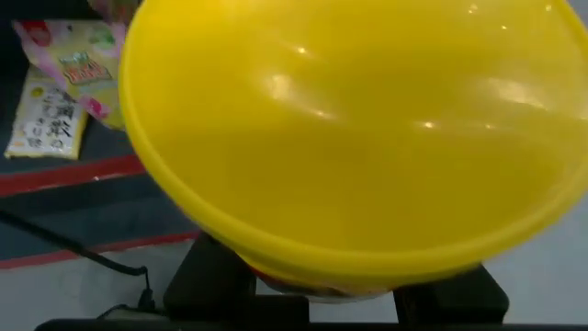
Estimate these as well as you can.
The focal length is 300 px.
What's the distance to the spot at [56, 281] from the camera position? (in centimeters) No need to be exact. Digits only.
91
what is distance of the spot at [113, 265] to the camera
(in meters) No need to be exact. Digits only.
0.90
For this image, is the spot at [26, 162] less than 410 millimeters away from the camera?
nope
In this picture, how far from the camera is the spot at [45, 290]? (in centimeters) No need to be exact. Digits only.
90
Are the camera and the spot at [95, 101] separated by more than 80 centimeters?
nope
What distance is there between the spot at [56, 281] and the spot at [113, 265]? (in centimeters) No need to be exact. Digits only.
18
